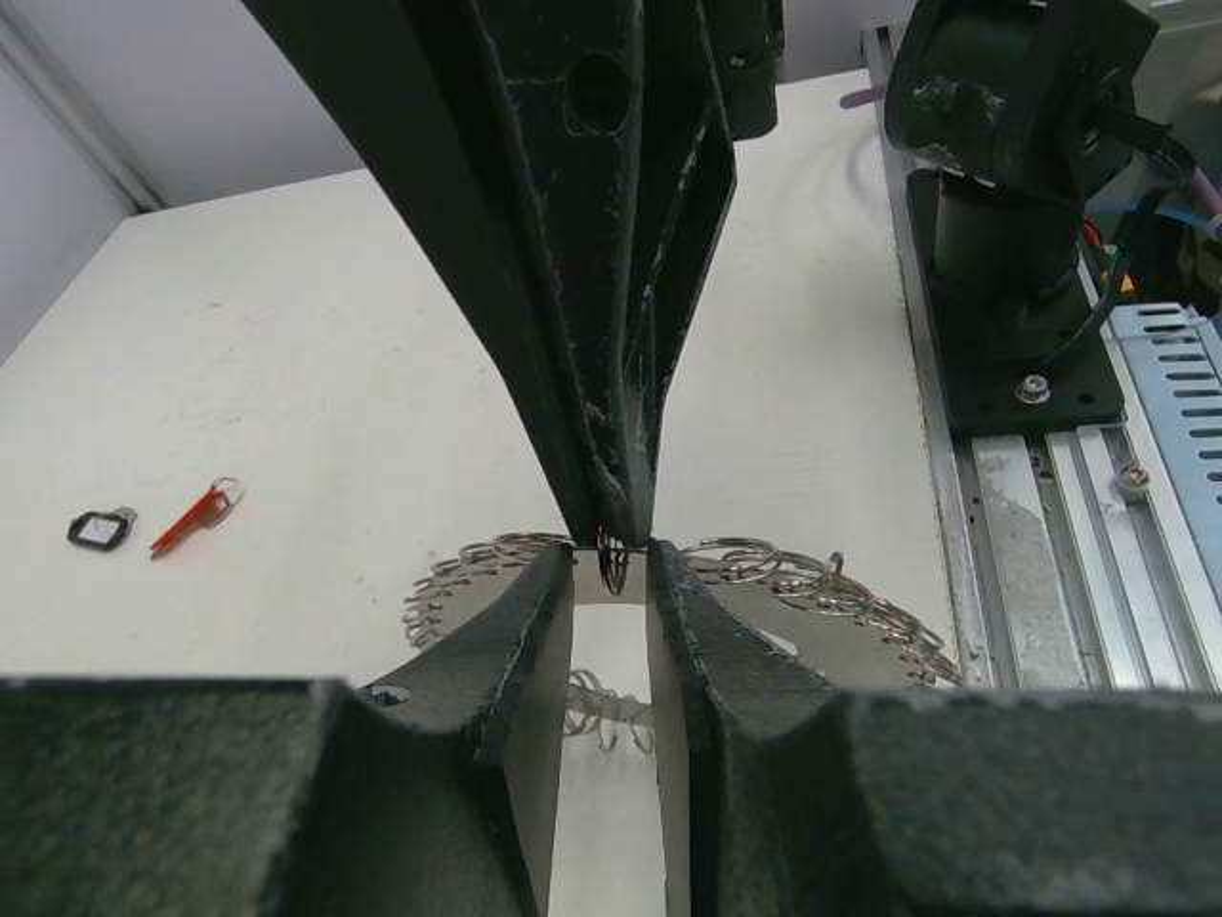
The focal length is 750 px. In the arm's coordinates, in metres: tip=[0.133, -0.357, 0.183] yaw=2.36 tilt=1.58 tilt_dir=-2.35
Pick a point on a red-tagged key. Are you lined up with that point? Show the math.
Red-tagged key: pixel (226, 491)
Going straight down, the gripper lands at: (612, 556)
Error right in the picture ≈ -0.284 m
Error up in the picture ≈ 0.187 m
Picture right, in the arm's axes = (cos(yaw), sin(yaw)) = (cos(2.36), sin(2.36)) = (-0.710, 0.704)
Picture up, in the arm's axes = (-sin(yaw), cos(yaw)) = (-0.704, -0.710)
Move = error right × picture right + error up × picture up = -0.284 × (-0.710, 0.704) + 0.187 × (-0.704, -0.710) = (0.070, -0.333) m
Target = tip + move = (0.133, -0.357) + (0.070, -0.333) = (0.203, -0.690) m
Length of the move = √(0.070² + (-0.333)²) = 0.340 m
Lined up (within 0.02 m)? 0.340 ≥ 0.02, so no
